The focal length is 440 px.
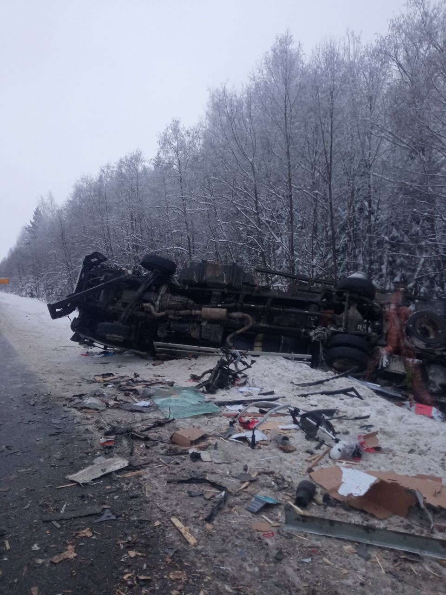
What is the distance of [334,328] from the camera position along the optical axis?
955cm

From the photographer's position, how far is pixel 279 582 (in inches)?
108

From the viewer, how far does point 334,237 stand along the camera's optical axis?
17.9 m

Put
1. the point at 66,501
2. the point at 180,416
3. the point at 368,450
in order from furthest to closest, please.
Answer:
1. the point at 180,416
2. the point at 368,450
3. the point at 66,501

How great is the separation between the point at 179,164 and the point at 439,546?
1075 inches

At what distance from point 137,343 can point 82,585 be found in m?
8.23

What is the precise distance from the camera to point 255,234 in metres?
20.8

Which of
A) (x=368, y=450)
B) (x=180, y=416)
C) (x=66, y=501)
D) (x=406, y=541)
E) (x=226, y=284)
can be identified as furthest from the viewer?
(x=226, y=284)

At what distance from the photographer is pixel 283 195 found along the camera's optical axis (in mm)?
19547

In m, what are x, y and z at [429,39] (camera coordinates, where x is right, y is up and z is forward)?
(6.61, 8.24, 14.11)

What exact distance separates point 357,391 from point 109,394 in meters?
3.97

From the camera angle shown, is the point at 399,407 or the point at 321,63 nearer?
the point at 399,407

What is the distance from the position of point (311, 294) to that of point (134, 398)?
5096mm

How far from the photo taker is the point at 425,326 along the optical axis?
8484 mm

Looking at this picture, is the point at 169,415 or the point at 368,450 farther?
the point at 169,415

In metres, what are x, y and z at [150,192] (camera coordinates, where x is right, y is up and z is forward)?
(-5.37, 7.79, 32.84)

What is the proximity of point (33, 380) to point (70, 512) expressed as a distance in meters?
5.18

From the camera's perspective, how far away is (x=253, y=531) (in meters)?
3.27

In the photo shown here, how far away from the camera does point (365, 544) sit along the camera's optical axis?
10.2ft

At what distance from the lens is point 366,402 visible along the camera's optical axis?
630 cm

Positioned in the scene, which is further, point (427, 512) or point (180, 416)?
point (180, 416)

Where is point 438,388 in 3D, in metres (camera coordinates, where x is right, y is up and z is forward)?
(4.05, -1.70, 8.29)

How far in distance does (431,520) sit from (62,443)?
3.78m
